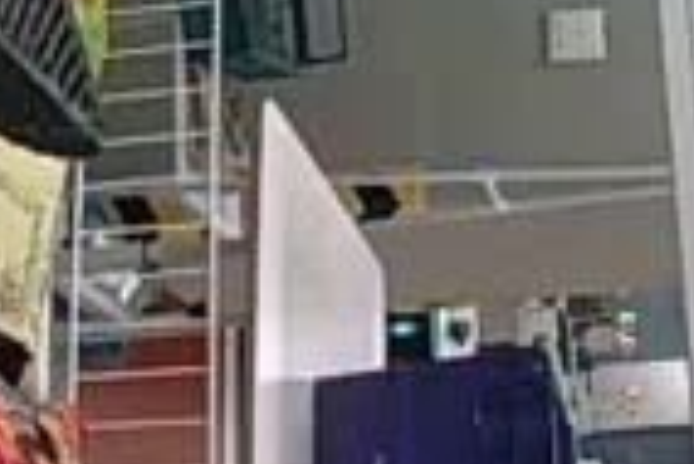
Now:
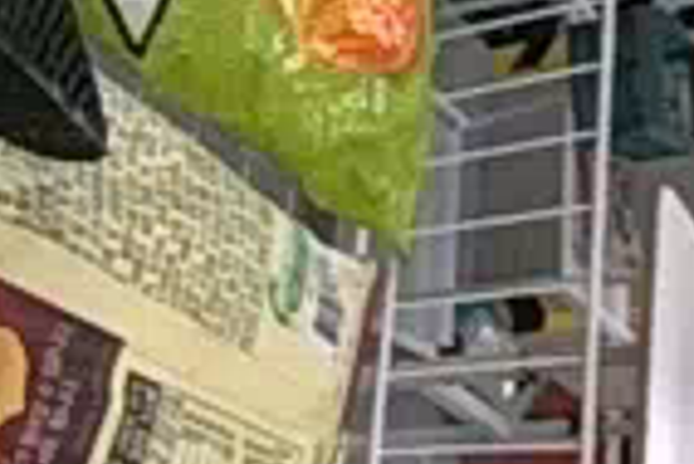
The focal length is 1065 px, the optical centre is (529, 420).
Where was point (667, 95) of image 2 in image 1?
[271, 21]
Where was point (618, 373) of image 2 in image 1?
[233, 265]
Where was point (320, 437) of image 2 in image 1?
[54, 206]
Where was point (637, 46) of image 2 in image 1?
out of view
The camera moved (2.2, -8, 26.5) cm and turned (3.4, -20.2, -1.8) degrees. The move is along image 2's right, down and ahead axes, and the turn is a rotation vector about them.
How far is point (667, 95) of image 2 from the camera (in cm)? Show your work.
Match in image 1: (271, 21)
Lens distortion: small
Without the rotation = (271, 21) rotated by (-3.4, 20.2, 1.8) degrees = (664, 97)
Shift in x = 664 - 667 = -3 px, too small to triangulate
Depth ≈ 183.9 cm
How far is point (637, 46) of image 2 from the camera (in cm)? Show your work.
Match in image 1: out of view, so can't triangulate
Depth ≈ 175.5 cm
